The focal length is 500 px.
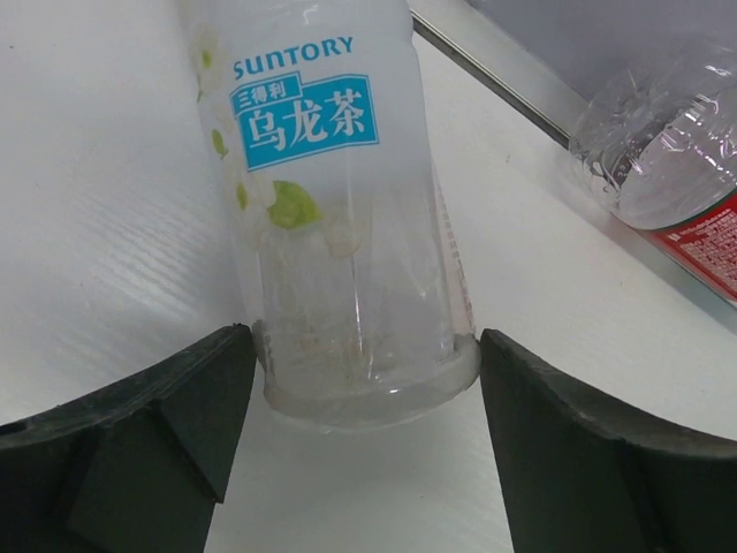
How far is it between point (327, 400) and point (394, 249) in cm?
4.4

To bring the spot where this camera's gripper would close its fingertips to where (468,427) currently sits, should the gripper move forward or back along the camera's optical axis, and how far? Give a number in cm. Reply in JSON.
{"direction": "forward", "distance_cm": 4.4}

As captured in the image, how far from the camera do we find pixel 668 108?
16.5 centimetres

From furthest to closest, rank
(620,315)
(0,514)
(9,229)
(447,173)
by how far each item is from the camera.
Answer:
(620,315) → (447,173) → (9,229) → (0,514)

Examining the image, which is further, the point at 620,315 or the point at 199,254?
the point at 620,315

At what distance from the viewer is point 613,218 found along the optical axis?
21.1cm

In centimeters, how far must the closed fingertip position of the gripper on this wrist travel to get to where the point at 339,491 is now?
6.8

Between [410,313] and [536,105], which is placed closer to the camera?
[410,313]

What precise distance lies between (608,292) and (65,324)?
0.675 ft

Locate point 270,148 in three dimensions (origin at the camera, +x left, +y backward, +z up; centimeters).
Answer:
(2.6, -13.1, 3.3)

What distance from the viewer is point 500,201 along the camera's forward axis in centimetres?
19.8

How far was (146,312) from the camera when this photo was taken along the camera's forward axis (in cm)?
16.5

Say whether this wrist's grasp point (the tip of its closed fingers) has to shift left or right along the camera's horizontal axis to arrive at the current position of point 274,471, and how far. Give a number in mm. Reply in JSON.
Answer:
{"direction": "left", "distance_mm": 32}

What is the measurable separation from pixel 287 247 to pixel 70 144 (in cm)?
8.5

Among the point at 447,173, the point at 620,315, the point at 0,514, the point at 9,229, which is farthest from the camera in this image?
the point at 620,315

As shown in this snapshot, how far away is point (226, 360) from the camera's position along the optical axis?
0.127 m

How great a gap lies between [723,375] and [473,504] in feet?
0.448

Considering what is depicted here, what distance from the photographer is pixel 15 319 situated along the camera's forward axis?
155mm

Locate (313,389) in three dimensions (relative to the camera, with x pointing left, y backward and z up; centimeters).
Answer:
(1.4, -13.3, -3.0)

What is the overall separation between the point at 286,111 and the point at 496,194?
0.326 ft

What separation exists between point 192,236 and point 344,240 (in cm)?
6.4

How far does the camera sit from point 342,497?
181mm

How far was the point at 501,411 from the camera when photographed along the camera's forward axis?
0.396ft

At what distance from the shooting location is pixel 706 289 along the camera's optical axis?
0.225m

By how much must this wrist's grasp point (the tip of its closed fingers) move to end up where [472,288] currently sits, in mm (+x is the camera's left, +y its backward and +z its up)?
(-42, -45, 14)

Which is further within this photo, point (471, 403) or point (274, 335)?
point (471, 403)

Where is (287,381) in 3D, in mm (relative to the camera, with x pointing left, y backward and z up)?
(22, -135, -28)
